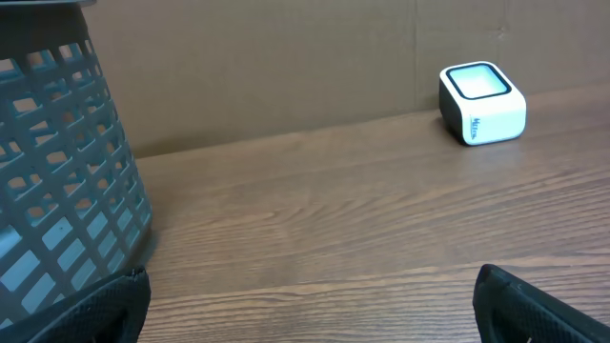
dist the surface at (94, 279) to the surface at (254, 287) = 14.1cm
estimated depth of the surface at (126, 35) = 53.9cm
the surface at (189, 277) to the surface at (451, 72) dist = 46.7cm
the surface at (189, 277) distance from lens = 33.4cm
the surface at (451, 72) compared to the surface at (94, 279), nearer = The surface at (94, 279)
camera depth of the surface at (466, 252) = 29.4cm
camera-to-surface at (125, 287) distance = 8.3cm
